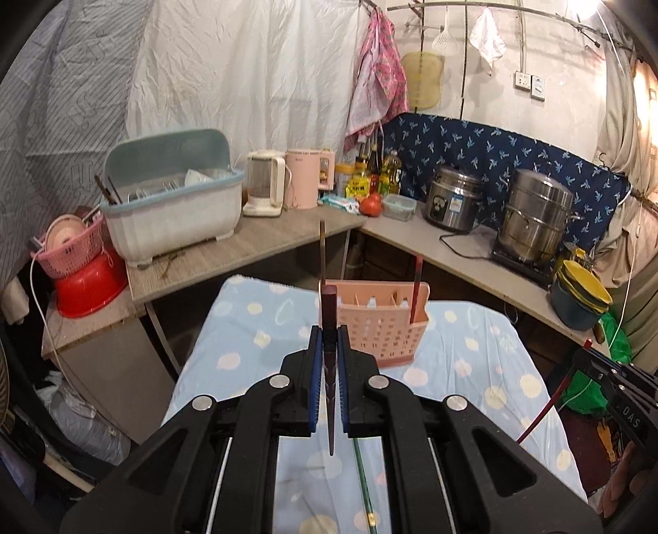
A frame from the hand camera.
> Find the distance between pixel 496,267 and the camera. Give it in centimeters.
79 centimeters.
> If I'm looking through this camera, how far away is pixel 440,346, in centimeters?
48 centimeters.
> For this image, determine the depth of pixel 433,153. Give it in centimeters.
121 centimeters.
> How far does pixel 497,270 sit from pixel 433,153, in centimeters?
78 centimeters.
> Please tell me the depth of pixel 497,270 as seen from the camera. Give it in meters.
0.76 meters.
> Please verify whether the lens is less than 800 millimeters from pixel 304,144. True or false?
False.
